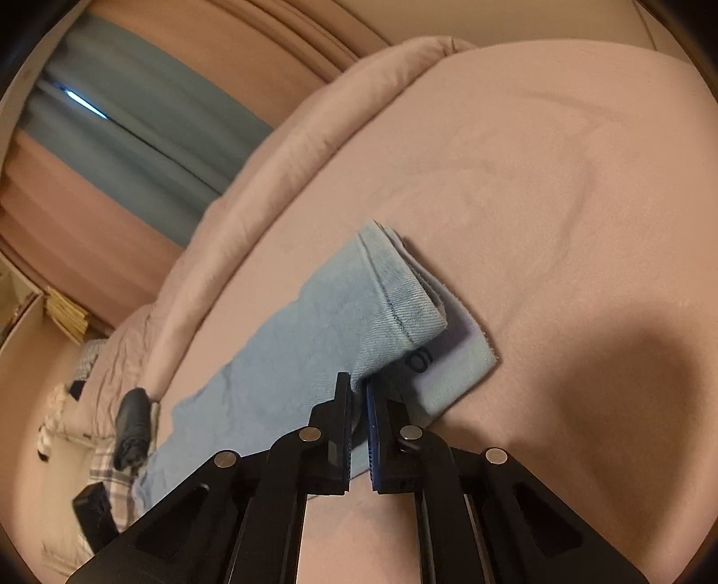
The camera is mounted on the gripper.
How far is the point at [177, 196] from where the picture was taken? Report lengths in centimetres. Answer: 102.3 centimetres
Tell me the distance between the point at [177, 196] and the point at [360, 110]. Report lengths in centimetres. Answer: 103.3 centimetres
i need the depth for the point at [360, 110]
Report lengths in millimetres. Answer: 436 millimetres
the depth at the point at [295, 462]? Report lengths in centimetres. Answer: 6.8 centimetres
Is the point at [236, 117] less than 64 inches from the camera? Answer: Yes
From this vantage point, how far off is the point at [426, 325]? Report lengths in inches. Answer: 4.8 inches
